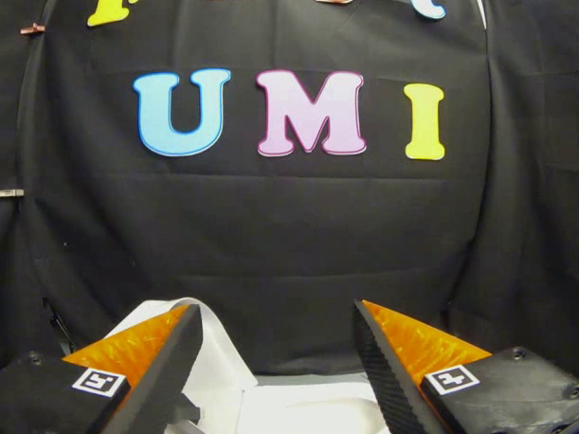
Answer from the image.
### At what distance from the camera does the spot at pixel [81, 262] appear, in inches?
About 38.9 in from the camera.

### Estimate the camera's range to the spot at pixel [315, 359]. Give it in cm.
About 116.3 cm.

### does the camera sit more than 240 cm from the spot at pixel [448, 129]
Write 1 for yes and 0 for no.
0

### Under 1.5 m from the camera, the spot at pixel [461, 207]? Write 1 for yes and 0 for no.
1

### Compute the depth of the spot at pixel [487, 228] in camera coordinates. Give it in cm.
Maybe 105.1 cm.

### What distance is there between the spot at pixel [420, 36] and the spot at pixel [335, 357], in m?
The distance is about 1.501 m.

